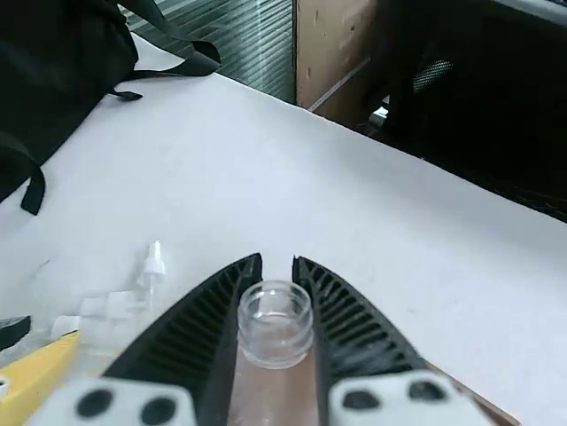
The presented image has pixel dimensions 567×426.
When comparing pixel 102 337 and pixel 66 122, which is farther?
pixel 66 122

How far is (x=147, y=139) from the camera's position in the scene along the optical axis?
1.615 feet

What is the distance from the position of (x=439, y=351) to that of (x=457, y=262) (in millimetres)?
100

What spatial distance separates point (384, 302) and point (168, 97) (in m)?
0.400

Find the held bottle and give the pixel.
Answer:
(275, 324)

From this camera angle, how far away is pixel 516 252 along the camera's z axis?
1.328 feet

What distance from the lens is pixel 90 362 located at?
0.311 m

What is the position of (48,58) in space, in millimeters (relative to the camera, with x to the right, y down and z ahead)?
(-279, -179, 461)

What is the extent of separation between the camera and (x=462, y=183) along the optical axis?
46.5 centimetres

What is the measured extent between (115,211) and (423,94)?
1.454ft

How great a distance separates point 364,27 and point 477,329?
1441 millimetres

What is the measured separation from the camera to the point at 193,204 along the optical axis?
1.397ft

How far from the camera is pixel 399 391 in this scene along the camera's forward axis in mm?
75

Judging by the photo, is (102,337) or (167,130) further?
(167,130)

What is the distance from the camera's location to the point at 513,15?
0.419 metres

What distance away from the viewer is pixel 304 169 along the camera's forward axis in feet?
1.560

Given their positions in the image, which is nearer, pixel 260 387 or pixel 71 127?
pixel 260 387

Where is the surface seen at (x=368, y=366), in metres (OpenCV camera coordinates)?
(0.017, 0.032, 0.085)
